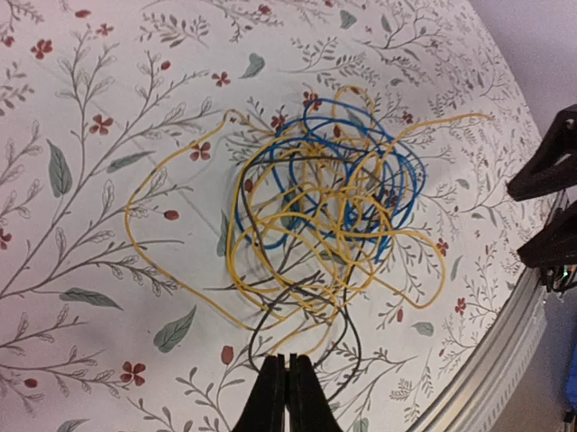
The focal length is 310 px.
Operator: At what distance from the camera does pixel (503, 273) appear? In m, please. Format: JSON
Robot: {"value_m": 0.296}
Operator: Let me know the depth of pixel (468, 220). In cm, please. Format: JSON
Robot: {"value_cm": 27.6}
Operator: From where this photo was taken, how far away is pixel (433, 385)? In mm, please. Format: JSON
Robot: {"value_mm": 220}
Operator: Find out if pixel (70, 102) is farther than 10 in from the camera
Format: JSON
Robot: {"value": false}
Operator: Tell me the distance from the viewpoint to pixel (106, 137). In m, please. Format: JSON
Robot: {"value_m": 0.152}
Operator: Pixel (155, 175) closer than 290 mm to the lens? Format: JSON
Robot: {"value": true}
